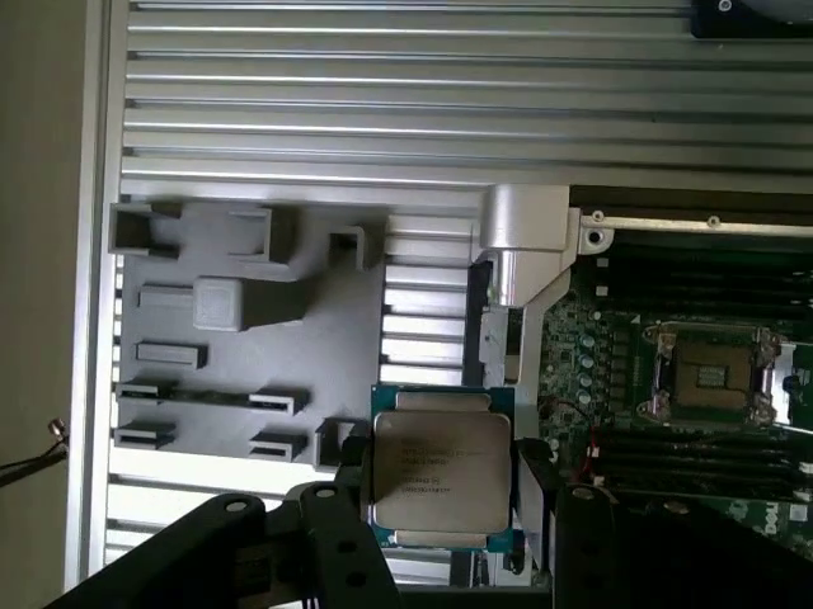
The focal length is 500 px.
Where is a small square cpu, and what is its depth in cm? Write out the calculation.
Position in the image: (441, 443)
Edge pixels: (440, 546), (444, 391)
Apparent span = √((444 - 440)² + (546 - 391)²) = 155 px
Actual span ≈ 4.3 cm
Depth = focal length × actual span / apparent span = 500 × 4.3 / 155 = 13.9 cm
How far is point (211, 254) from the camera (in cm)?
40.1
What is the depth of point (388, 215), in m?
0.394
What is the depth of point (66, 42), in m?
1.315
